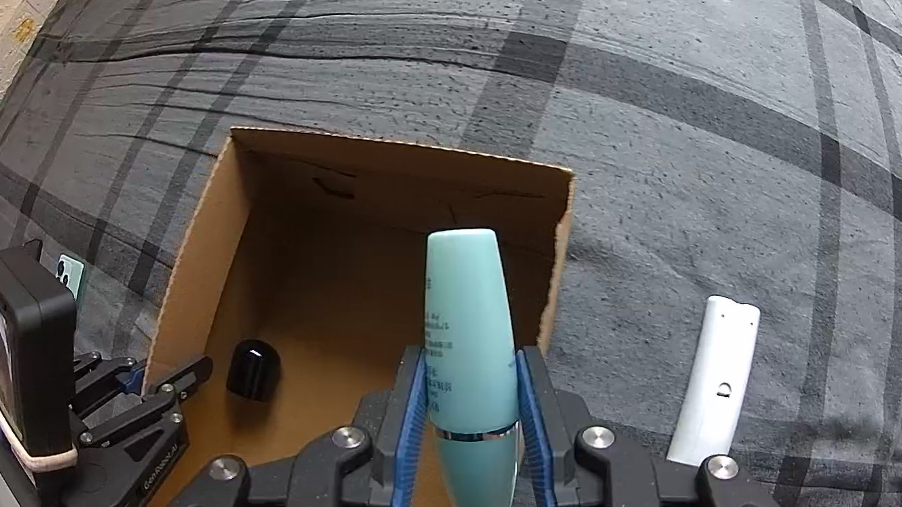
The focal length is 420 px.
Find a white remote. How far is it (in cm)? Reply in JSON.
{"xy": [716, 384], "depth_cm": 24.1}
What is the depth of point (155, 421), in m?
0.156
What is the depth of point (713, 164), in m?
0.296
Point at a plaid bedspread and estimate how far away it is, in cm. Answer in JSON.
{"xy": [549, 17], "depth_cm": 34.9}
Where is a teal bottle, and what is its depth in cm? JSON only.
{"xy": [471, 357], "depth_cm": 10.3}
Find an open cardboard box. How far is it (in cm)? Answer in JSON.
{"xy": [373, 180], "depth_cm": 24.5}
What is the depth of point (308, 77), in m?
0.369
